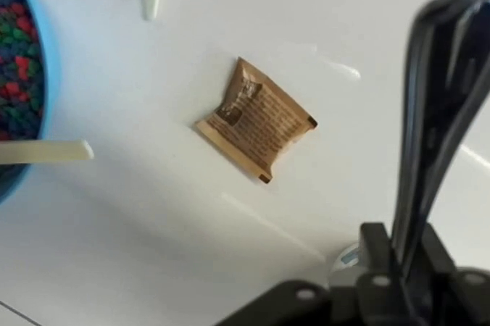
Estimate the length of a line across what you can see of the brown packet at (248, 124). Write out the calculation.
True span ~ 5.0 cm
Edge pixels: (224, 154), (280, 88)
Span in pixels = sqrt((280 - 224)**2 + (154 - 88)**2) = 87 px
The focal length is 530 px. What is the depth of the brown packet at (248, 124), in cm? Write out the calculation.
Depth = focal length * true span / span in pixels = 530 * 5.0 / 87 = 30.5 cm
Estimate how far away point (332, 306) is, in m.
0.125
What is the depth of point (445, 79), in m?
0.125
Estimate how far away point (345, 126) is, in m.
0.308
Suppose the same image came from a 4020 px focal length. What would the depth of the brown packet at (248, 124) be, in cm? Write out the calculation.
Depth = focal length * true span / span in pixels = 4020 * 5.0 / 87 = 231.0 cm
